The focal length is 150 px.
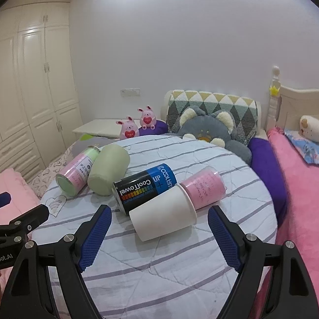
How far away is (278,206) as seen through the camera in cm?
44.0

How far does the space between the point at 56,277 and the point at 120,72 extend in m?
1.618

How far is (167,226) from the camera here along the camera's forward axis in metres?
0.197

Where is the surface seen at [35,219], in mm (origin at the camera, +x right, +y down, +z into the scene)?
(-118, 55, 99)

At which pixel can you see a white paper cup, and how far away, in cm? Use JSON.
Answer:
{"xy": [164, 218], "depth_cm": 19.7}

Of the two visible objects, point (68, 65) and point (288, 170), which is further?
point (68, 65)

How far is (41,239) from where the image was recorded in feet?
0.647

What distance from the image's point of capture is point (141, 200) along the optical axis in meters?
0.248

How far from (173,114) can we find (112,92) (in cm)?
84.2

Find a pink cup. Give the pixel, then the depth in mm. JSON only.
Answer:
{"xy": [203, 187], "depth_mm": 242}

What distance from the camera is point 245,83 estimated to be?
0.905 metres

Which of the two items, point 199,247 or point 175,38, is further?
point 175,38

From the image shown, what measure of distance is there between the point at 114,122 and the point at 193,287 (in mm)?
1638

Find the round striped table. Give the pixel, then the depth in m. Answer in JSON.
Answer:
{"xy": [162, 270], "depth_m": 0.169}

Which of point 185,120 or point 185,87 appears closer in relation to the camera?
point 185,120

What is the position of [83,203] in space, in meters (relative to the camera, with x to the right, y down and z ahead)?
(-0.164, 0.093, 0.288)

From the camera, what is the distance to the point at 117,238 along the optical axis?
0.720 feet

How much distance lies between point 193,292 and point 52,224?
0.932 ft

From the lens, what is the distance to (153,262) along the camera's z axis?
0.592ft

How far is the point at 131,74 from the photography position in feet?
4.253
